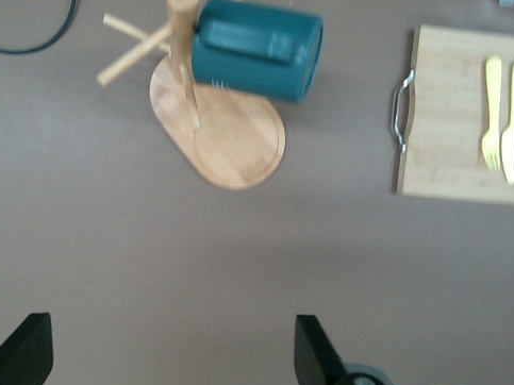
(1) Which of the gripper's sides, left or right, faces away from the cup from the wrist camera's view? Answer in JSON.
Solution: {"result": "left"}
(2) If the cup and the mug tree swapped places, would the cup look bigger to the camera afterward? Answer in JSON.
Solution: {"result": "no"}
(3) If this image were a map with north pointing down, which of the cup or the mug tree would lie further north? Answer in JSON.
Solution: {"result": "the mug tree"}
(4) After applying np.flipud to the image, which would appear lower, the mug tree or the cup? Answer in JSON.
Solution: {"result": "the cup"}
